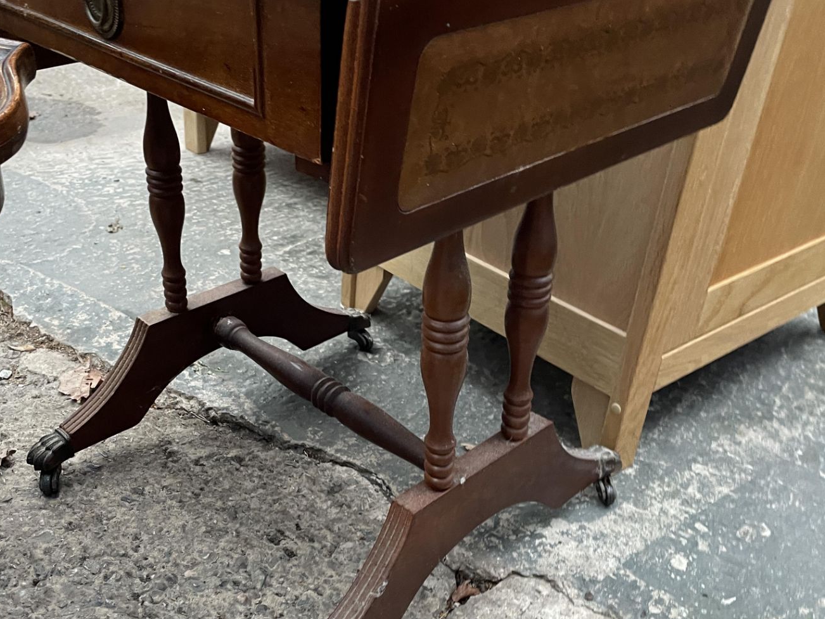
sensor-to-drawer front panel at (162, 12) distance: 939 mm
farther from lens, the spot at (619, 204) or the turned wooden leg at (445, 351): The spot at (619, 204)
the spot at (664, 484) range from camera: 1392 mm
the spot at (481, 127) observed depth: 891 mm
